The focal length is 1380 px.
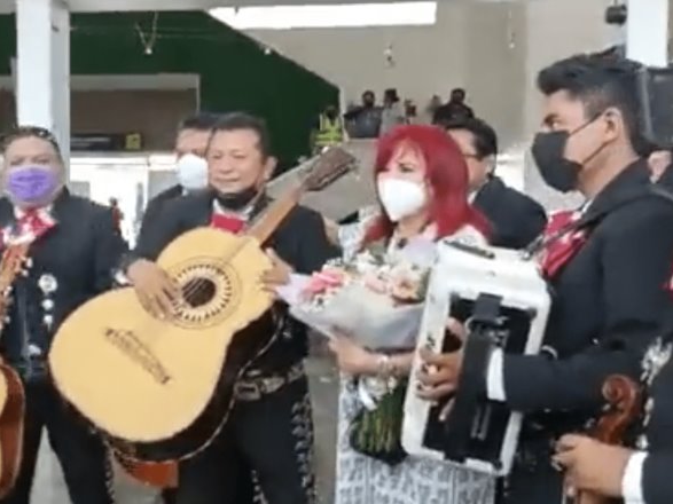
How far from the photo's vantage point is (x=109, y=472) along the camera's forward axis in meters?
3.95

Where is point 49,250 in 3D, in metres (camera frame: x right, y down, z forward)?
(-0.79, 0.00, 3.82)

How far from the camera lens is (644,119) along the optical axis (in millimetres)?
1532

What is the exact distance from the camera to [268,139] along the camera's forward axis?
3.73 metres

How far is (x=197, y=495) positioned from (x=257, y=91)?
1172cm

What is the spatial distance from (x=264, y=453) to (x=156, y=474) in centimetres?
63

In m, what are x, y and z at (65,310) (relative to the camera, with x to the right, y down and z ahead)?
(-0.74, 0.16, 3.80)

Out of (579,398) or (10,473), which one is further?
(10,473)

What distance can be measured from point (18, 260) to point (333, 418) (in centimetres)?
365

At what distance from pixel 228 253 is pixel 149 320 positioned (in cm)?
26

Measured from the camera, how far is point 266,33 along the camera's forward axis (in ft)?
49.6

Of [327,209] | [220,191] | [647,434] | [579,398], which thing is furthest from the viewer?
[327,209]

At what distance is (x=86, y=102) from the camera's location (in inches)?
660

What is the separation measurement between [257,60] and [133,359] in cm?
1177

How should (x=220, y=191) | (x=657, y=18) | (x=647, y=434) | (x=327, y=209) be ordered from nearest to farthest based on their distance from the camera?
1. (x=647, y=434)
2. (x=220, y=191)
3. (x=657, y=18)
4. (x=327, y=209)

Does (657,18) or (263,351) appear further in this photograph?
(657,18)

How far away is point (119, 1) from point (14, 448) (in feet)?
12.1

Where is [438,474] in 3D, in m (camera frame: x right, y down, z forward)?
(0.21, 0.45, 2.77)

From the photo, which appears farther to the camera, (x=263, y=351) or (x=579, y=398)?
(x=263, y=351)

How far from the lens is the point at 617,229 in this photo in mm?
2285

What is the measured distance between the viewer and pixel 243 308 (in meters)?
3.27

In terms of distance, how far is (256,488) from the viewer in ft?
11.5

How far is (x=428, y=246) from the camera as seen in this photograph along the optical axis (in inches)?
112
